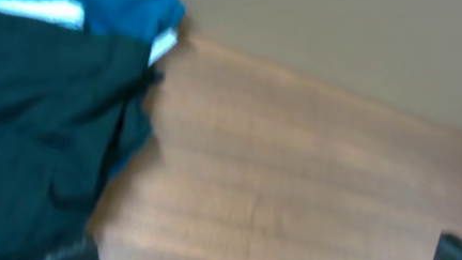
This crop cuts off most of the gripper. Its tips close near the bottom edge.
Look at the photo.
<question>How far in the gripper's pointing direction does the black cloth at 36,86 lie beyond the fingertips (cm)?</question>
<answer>26.3 centimeters</answer>
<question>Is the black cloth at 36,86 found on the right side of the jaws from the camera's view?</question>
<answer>no</answer>
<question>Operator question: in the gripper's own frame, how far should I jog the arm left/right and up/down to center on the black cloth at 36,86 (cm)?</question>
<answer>left 23.8 centimeters, down 4.6 centimeters</answer>
